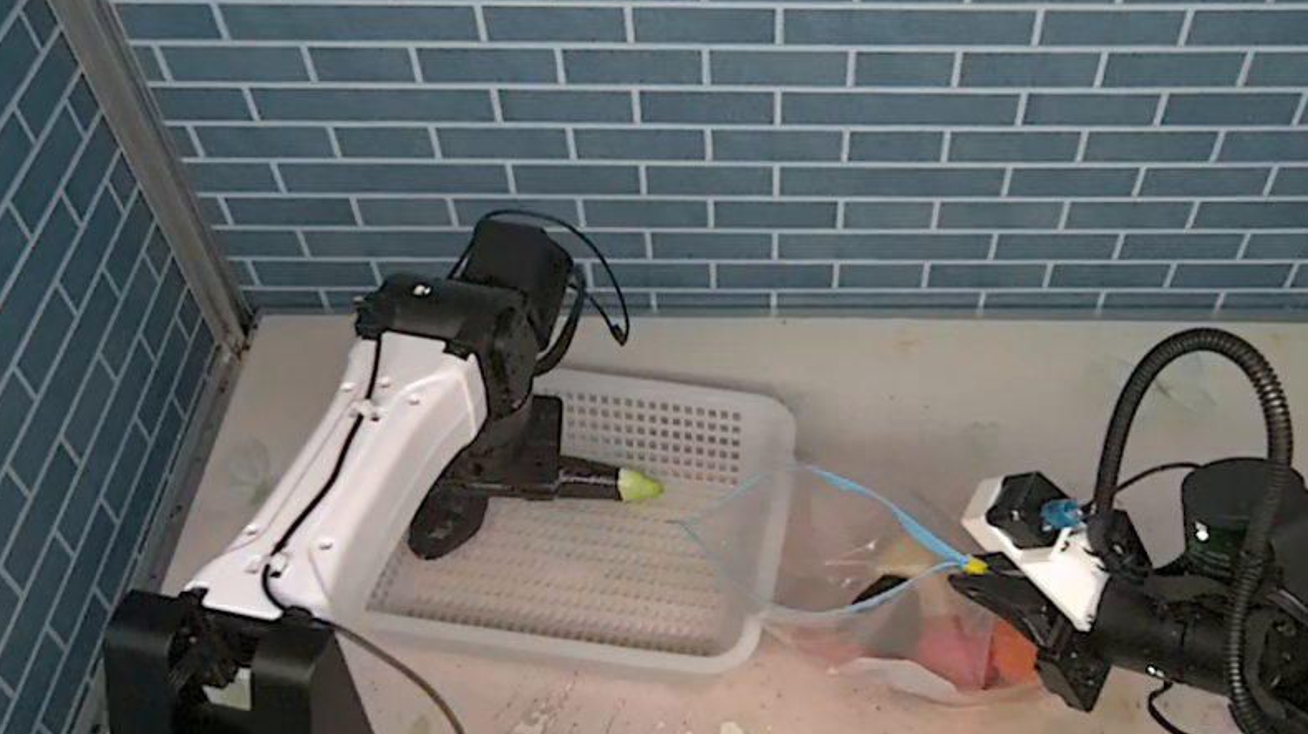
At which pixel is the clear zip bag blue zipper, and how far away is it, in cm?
(836, 575), 98.5 cm
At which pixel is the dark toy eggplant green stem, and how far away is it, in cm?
(572, 478), 106.0 cm
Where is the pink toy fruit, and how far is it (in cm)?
(964, 647), 79.3 cm
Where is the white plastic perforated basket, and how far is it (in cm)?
(644, 585), 54.5 cm
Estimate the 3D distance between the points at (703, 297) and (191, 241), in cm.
49.5
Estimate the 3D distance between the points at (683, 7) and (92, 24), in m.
0.476
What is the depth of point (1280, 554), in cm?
55.7
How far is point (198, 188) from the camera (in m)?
1.139
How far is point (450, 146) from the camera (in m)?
1.113
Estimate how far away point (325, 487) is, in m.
0.549
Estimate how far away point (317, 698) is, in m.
0.488
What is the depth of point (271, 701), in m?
0.485
